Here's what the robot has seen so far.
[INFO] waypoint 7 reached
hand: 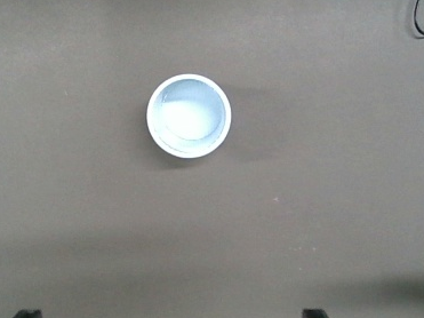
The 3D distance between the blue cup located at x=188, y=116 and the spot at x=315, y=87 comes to 0.17 m.
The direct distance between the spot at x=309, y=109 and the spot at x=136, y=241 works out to 0.29 m.
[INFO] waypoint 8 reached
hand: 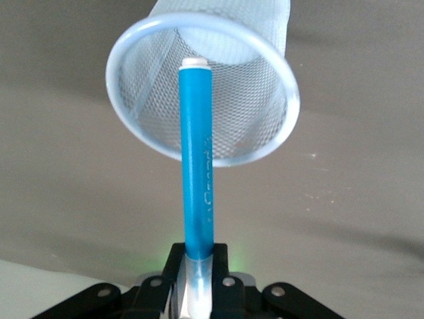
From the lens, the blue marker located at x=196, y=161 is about 0.14 m away.
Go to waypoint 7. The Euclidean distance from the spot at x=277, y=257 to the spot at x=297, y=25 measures 0.30 m.
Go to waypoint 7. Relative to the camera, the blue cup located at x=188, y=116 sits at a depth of 0.57 m.
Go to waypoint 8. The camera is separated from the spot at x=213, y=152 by 0.17 m.
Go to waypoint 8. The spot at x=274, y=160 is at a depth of 0.31 m.
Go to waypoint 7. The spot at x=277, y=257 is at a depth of 0.61 m.
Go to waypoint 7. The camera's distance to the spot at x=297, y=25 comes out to 0.56 m.
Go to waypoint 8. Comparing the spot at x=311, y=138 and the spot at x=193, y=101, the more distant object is the spot at x=311, y=138.
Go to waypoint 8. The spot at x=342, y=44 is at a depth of 0.20 m.
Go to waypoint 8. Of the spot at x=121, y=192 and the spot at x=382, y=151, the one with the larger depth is the spot at x=121, y=192.
